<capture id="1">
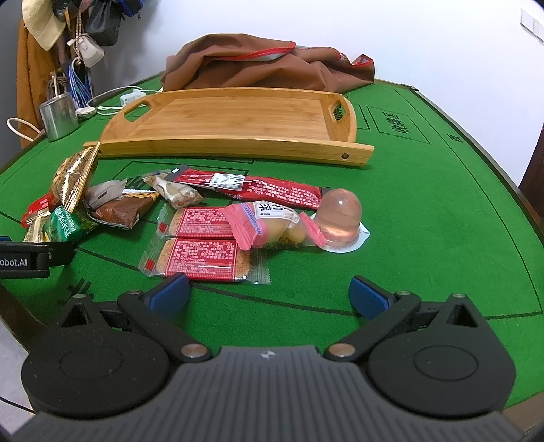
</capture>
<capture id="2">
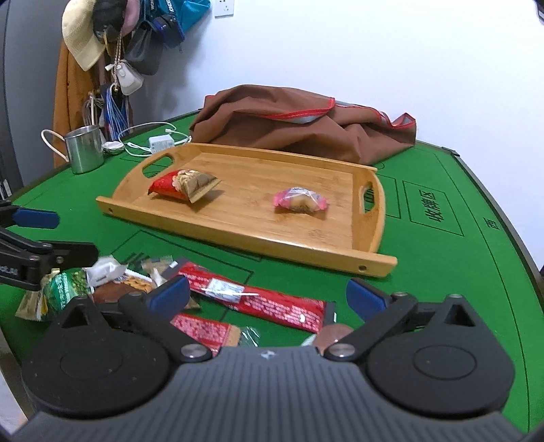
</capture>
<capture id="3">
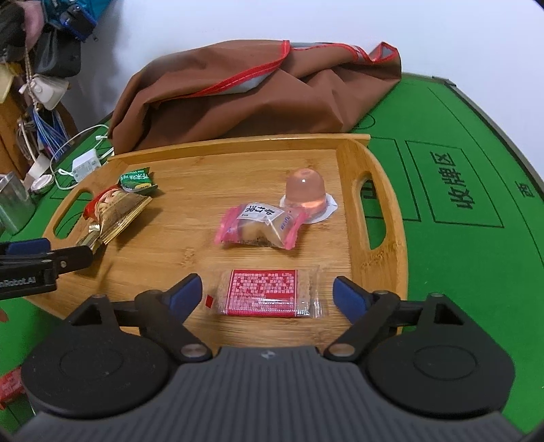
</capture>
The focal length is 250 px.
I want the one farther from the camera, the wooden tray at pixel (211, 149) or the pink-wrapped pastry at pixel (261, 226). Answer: The wooden tray.
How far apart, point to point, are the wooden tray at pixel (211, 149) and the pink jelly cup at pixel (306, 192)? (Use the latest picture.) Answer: Looks like 15.9 cm.
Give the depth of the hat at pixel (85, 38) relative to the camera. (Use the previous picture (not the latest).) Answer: Looks like 51.6 cm.
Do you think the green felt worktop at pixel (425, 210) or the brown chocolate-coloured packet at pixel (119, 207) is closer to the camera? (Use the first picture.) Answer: I'd say the brown chocolate-coloured packet.
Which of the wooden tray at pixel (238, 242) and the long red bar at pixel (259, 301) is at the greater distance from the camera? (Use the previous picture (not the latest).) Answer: I'd go with the wooden tray.
